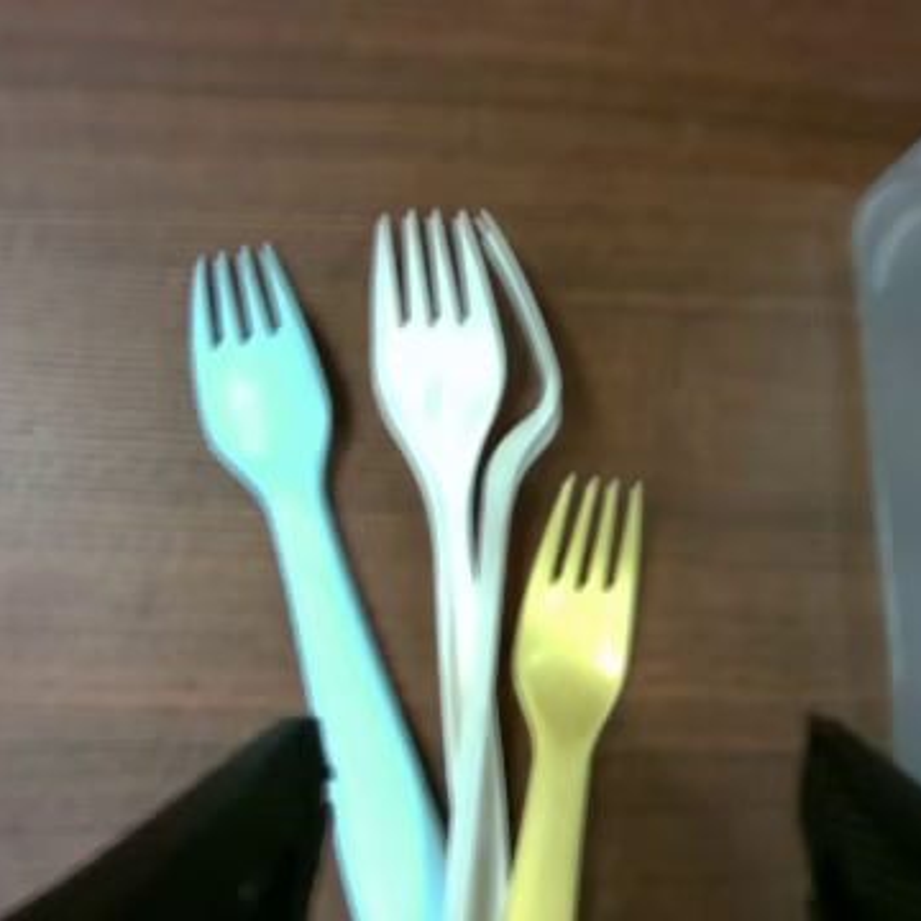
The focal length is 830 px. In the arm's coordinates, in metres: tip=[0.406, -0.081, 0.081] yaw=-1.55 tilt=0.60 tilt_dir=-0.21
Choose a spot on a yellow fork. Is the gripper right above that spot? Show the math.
Yellow fork: pixel (574, 638)
Going straight down, the gripper lands at: (498, 667)
Error right in the picture ~ 0.016 m
Error up in the picture ~ 0.006 m
Picture right, in the arm's axes = (cos(yaw), sin(yaw)) = (cos(-1.55), sin(-1.55)) = (0.021, -1.000)
Picture up, in the arm's axes = (-sin(yaw), cos(yaw)) = (1.000, 0.021)
Move = error right * picture right + error up * picture up = 0.016 * (0.021, -1.000) + 0.006 * (1.000, 0.021) = (0.006, -0.016) m
Goal = tip + move = (0.406, -0.081) + (0.006, -0.016) = (0.412, -0.097) m
Distance to move = sqrt(0.006**2 + (-0.016)**2) = 0.017 m
Lined up (within 0.02 m)? 0.017 < 0.02, so yes
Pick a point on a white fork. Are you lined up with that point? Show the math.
White fork: pixel (438, 344)
Going straight down, the gripper lands at: (498, 667)
Error right in the picture ~ -0.016 m
Error up in the picture ~ 0.068 m
Picture right, in the arm's axes = (cos(yaw), sin(yaw)) = (cos(-1.55), sin(-1.55)) = (0.021, -1.000)
Picture up, in the arm's axes = (-sin(yaw), cos(yaw)) = (1.000, 0.021)
Move = error right * picture right + error up * picture up = -0.016 * (0.021, -1.000) + 0.068 * (1.000, 0.021) = (0.068, 0.017) m
Goal = tip + move = (0.406, -0.081) + (0.068, 0.017) = (0.474, -0.064) m
Distance to move = sqrt(0.068**2 + 0.017**2) = 0.070 m
Lined up (within 0.02 m)? 0.070 >= 0.02, so no
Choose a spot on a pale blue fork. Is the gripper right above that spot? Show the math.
Pale blue fork: pixel (254, 362)
Going straight down, the gripper lands at: (498, 667)
Error right in the picture ~ -0.054 m
Error up in the picture ~ 0.063 m
Picture right, in the arm's axes = (cos(yaw), sin(yaw)) = (cos(-1.55), sin(-1.55)) = (0.021, -1.000)
Picture up, in the arm's axes = (-sin(yaw), cos(yaw)) = (1.000, 0.021)
Move = error right * picture right + error up * picture up = -0.054 * (0.021, -1.000) + 0.063 * (1.000, 0.021) = (0.062, 0.055) m
Goal = tip + move = (0.406, -0.081) + (0.062, 0.055) = (0.468, -0.026) m
Distance to move = sqrt(0.062**2 + 0.055**2) = 0.083 m
Lined up (within 0.02 m)? 0.083 >= 0.02, so no
